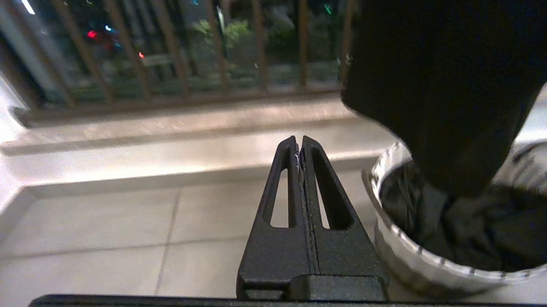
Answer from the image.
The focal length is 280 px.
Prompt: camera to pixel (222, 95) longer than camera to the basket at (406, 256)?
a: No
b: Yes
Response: b

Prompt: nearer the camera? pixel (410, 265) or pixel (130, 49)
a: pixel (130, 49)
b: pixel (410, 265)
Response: b

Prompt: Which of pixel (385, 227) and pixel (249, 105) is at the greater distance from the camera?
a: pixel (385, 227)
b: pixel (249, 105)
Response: b

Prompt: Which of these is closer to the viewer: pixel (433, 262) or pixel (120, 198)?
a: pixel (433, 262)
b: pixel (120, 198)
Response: a

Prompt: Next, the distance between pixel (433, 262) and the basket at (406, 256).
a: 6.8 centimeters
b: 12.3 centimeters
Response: a

